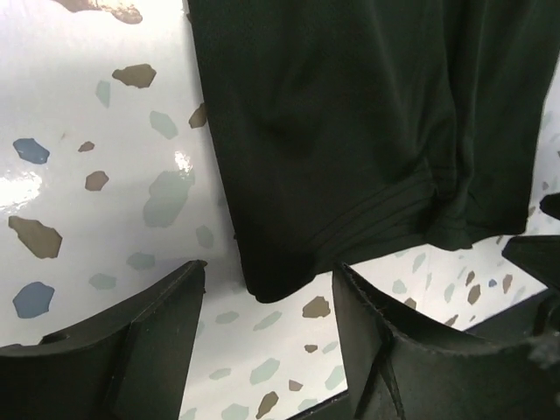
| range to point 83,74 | 4.3 inches |
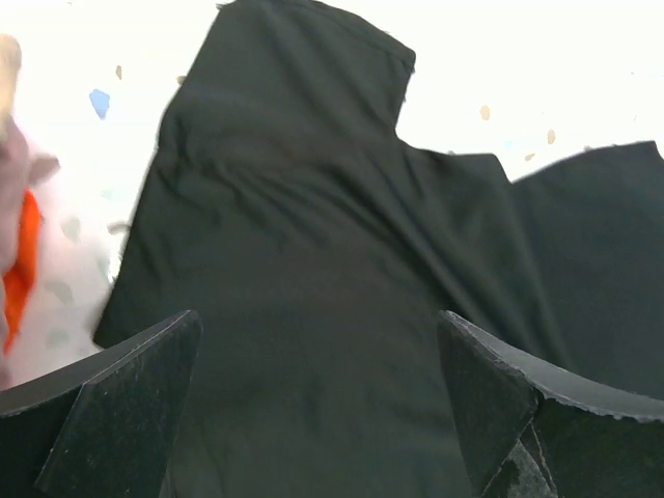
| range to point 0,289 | 6.8 inches |
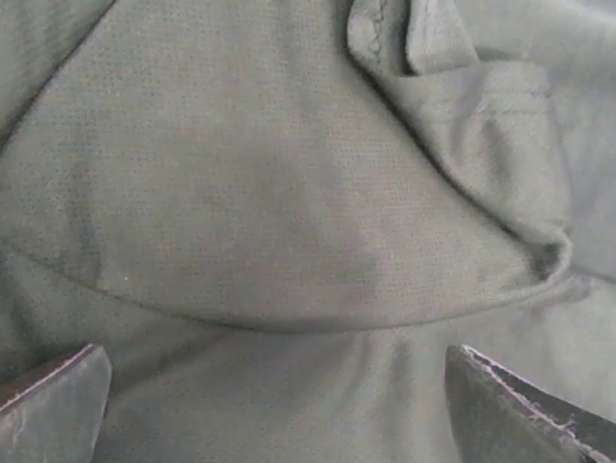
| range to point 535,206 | 8.1 inches |
